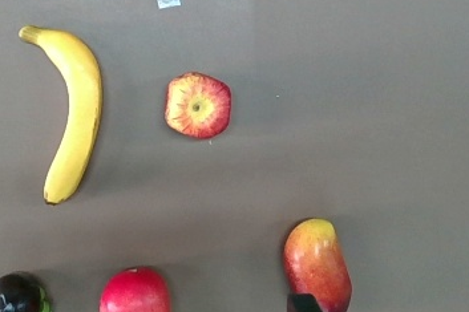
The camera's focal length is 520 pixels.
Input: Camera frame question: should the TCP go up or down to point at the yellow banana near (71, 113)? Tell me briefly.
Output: Looks like up.
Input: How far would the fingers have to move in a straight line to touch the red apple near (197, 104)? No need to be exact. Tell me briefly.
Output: My estimate: 14 in.
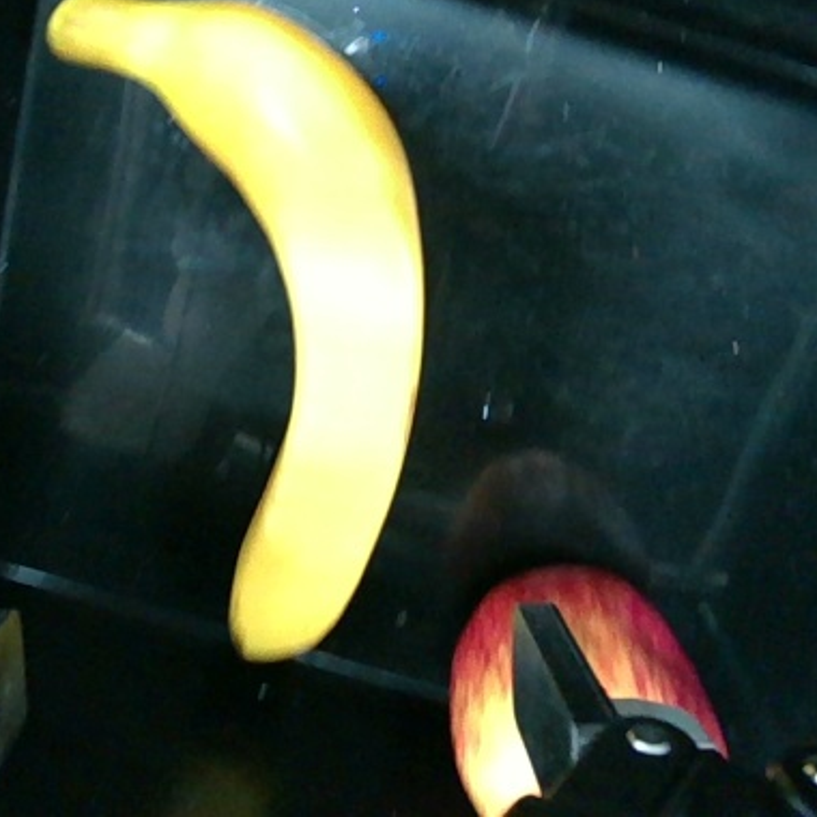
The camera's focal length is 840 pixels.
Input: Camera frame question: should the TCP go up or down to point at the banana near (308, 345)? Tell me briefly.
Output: Looks like up.
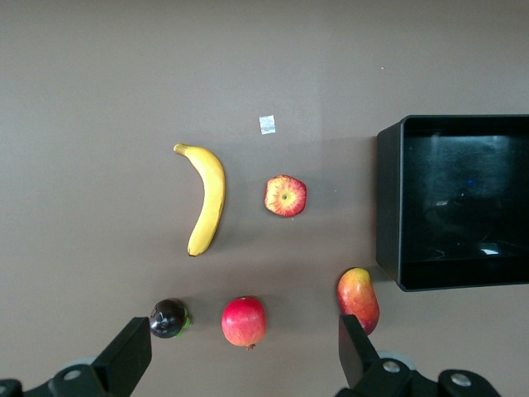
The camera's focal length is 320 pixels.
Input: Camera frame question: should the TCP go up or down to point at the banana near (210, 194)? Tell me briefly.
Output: Looks like up.
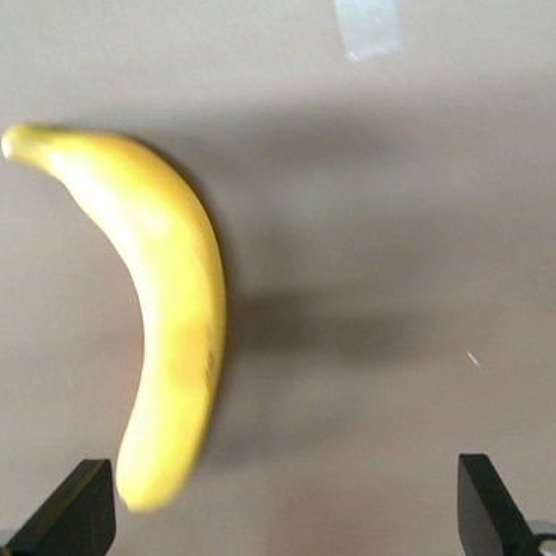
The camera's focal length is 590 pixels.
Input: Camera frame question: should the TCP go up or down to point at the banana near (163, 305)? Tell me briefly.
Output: Looks like up.
